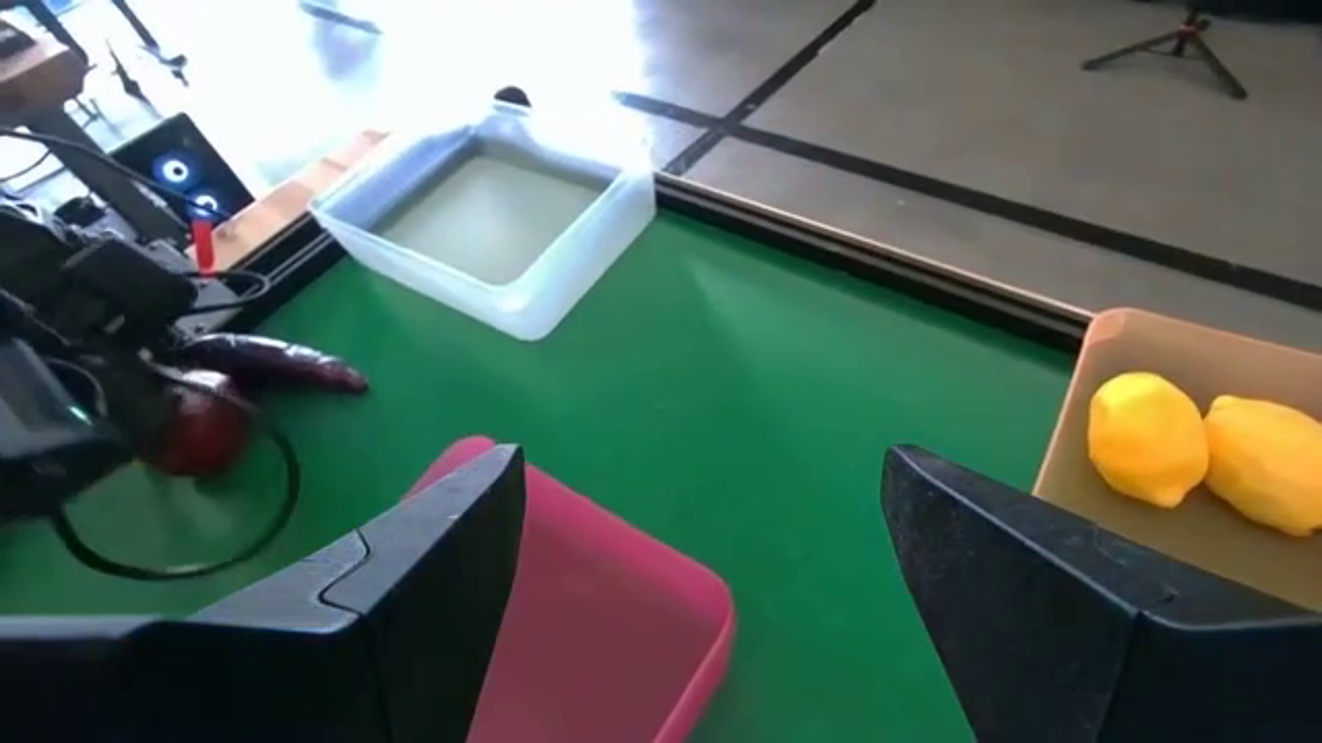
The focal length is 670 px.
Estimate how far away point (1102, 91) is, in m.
2.038
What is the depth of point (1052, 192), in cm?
180.8
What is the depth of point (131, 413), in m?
0.383
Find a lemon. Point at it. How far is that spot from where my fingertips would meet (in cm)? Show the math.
Where the fingertips would meet: pixel (725, 486), depth: about 10.9 cm
Lemon: pixel (1145, 420), depth: about 33.3 cm
Ahead = object depth - fingertip depth = 33.3 - 10.9 = 22.4 cm
Right of the fingertips: about 23.3 cm
Down from the fingertips: about 0.6 cm
Distance = sqrt(ahead^2 + right^2 + down^2) = sqrt(22.4^2 + 23.3^2 + 0.6^2) = 32.3 cm
